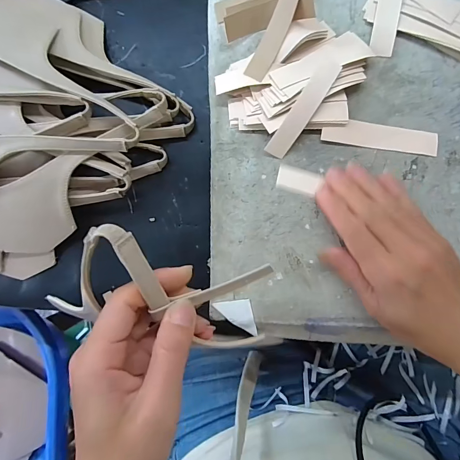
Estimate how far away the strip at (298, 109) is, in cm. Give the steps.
Edges: (334, 61), (272, 156)
Actual span ≈ 8.8 cm
Apparent span = √((334 - 272)² + (156 - 61)²) = 113 px
Focal length ≈ 330 px
Depth = focal length × actual span / apparent span = 330 × 8.8 / 113 = 25.7 cm
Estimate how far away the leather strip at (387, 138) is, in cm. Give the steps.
Edges: (322, 128), (438, 146)
Actual span ≈ 9.4 cm
Apparent span = √((438 - 322)² + (146 - 128)²) = 117 px
Depth = focal length × actual span / apparent span = 330 × 9.4 / 117 = 26.5 cm
